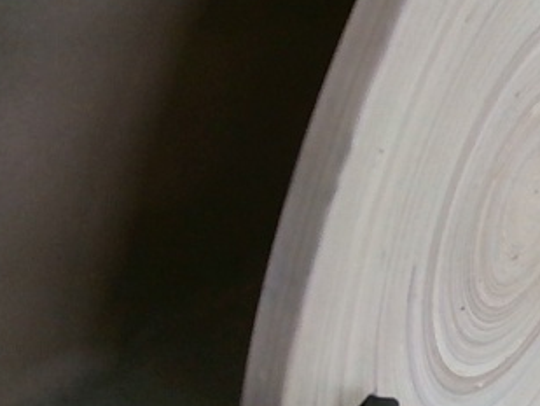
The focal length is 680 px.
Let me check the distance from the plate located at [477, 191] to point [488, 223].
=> 1.6 cm
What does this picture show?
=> It shows a close-up of part of a pale, round-edged object with curved ring patterns on its surface, next to a dark, blurry area.
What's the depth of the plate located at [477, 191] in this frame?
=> 17.4 cm
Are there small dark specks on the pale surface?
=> Yes, a few.
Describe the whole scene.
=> A pale, greyish-white object with a curved edge and swirling rings like wood grain fills the right side. The left side is dark and out of focus, with brownish-grey tones. A small black thing pokes in at the bottom edge.
